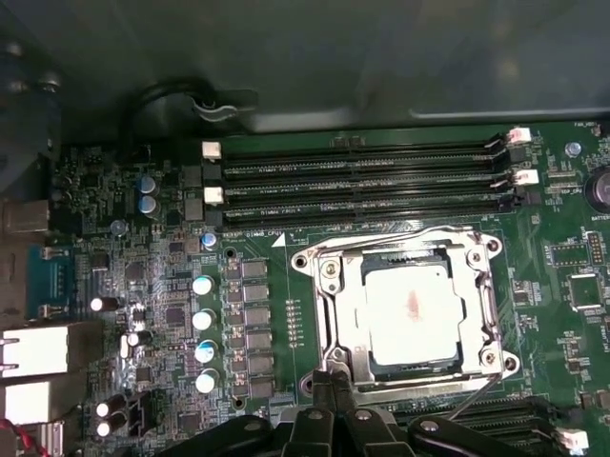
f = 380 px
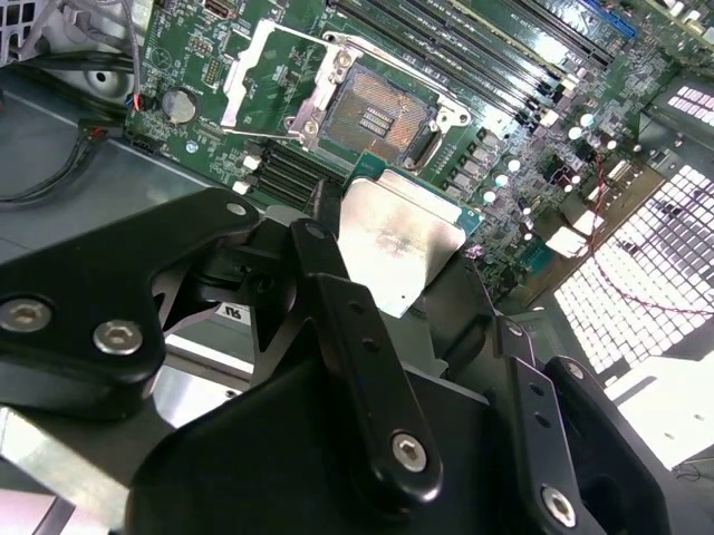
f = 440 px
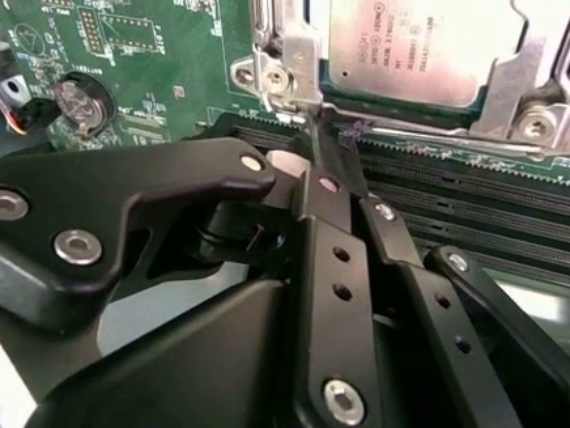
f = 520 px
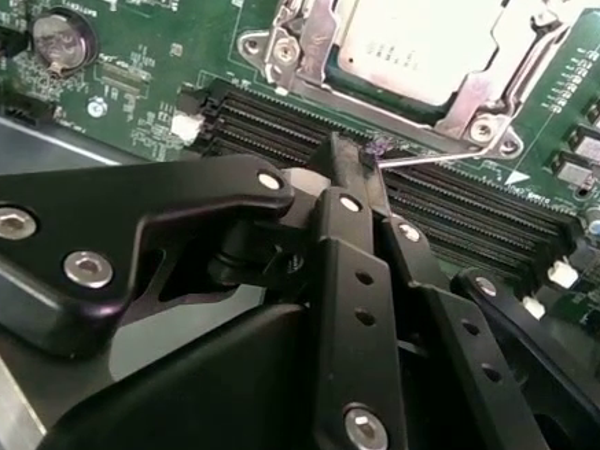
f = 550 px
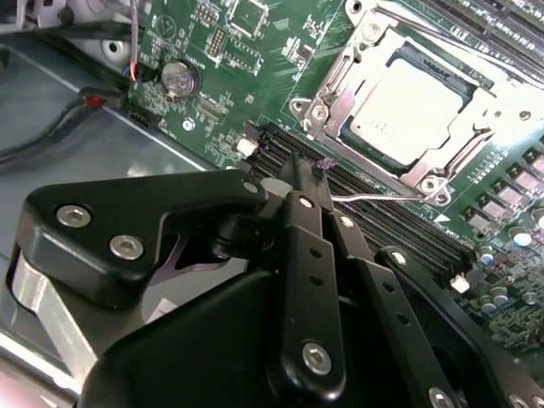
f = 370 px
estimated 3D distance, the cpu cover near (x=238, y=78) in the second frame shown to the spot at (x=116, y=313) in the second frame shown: 18.3 cm
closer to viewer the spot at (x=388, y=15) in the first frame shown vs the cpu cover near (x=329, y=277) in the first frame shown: The spot at (x=388, y=15) in the first frame shown
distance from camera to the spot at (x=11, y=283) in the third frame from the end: 6.7 cm
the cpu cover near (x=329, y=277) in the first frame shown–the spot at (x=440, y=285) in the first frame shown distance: 5.1 cm
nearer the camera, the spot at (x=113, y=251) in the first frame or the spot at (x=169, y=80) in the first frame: The spot at (x=169, y=80) in the first frame
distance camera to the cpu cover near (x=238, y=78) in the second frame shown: 21.7 cm
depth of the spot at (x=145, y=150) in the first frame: 17.8 cm
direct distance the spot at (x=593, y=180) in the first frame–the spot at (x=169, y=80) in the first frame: 20.5 cm
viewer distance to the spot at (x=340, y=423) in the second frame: 6.7 cm
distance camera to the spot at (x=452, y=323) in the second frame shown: 13.6 cm
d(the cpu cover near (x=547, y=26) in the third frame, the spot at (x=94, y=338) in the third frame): 10.7 cm
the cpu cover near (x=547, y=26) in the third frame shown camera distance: 10.8 cm
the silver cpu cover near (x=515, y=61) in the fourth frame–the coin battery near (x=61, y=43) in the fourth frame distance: 15.3 cm
